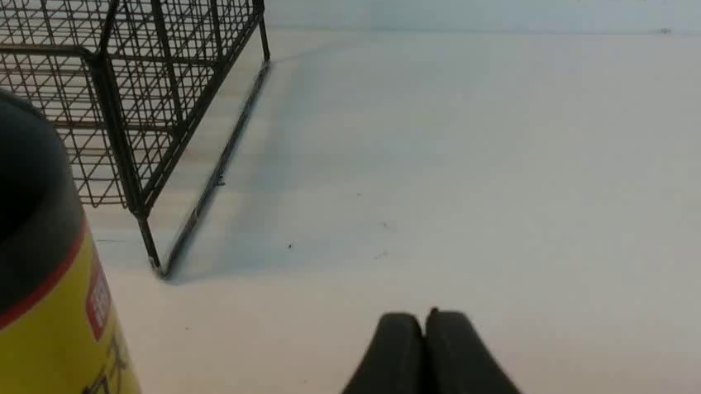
which is nearer, the surface at (x=278, y=329) or the surface at (x=43, y=198)
A) the surface at (x=278, y=329)
B) the surface at (x=43, y=198)
Answer:
B)
which is nearer, the surface at (x=484, y=353) or the surface at (x=574, y=349)
A) the surface at (x=574, y=349)
B) the surface at (x=484, y=353)
Answer:
B)
which is nearer, the surface at (x=343, y=2) or the surface at (x=302, y=348)
A) the surface at (x=302, y=348)
B) the surface at (x=343, y=2)
Answer:
A)
Check whether the distance from the camera to the surface at (x=661, y=293) exceeds 7in.
A) No
B) Yes
Answer:
B)
How far do you reckon the surface at (x=484, y=353) is from the surface at (x=661, y=293)?
A) 6.1in
B) 11.2in
Answer:
B)
